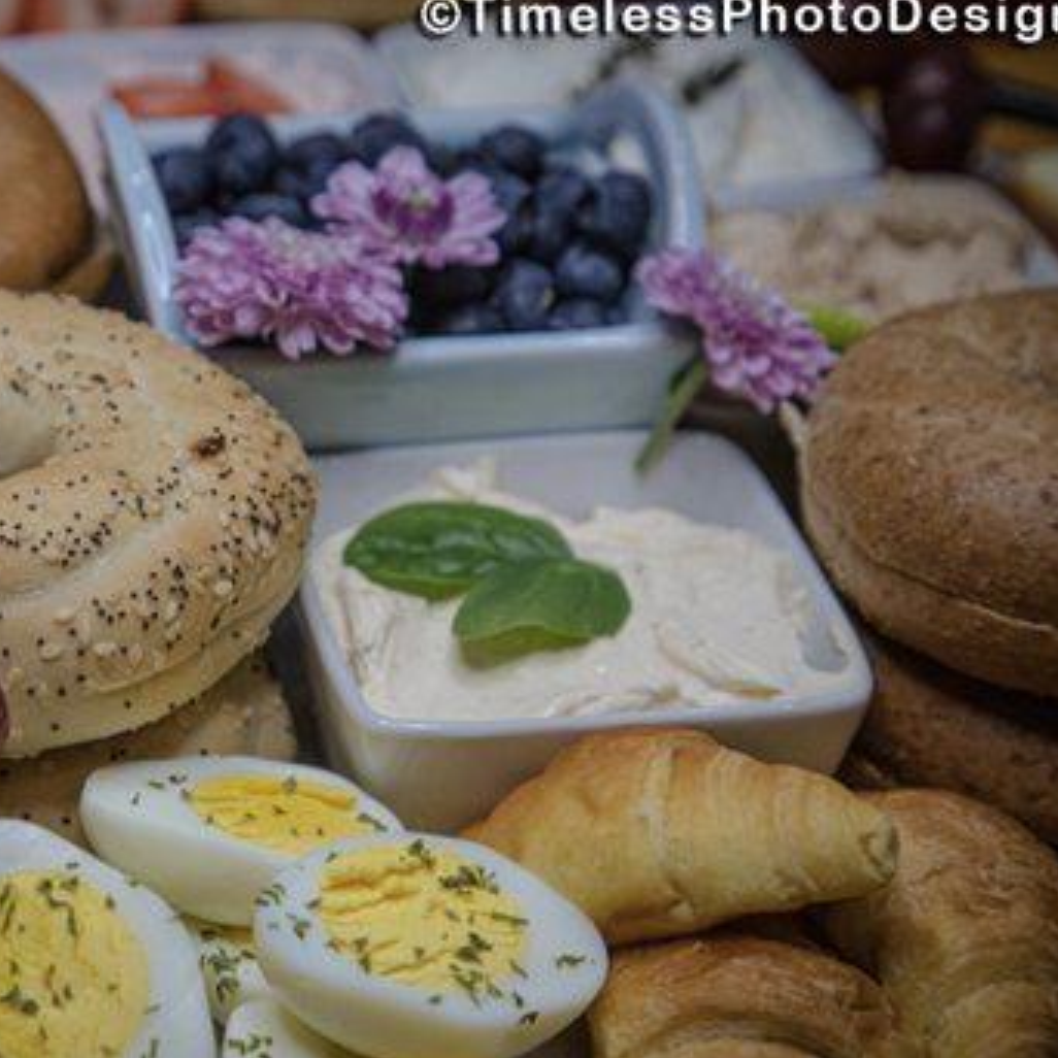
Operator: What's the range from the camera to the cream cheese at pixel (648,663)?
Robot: ~19.5 inches.
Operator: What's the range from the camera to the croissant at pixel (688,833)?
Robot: ~17.5 inches.
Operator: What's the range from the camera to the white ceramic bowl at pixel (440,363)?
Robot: ~21.5 inches.
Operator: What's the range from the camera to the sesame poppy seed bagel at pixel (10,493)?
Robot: ~18.2 inches.
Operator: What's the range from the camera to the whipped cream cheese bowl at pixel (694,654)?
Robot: ~19.5 inches.
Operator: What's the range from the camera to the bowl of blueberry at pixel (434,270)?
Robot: ~21.7 inches.
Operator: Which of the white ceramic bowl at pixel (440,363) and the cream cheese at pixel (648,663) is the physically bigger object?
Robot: The white ceramic bowl.
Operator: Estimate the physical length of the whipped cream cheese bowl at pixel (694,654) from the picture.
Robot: ~3.8 inches.
